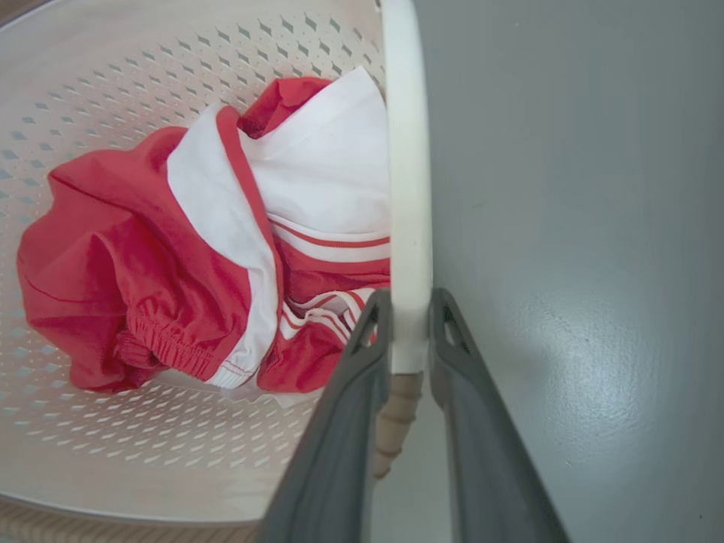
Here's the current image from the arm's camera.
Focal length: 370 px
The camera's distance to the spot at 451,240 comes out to 9.4 inches.
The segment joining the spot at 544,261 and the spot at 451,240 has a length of 2.3 inches.
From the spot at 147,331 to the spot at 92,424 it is 2.6 inches.
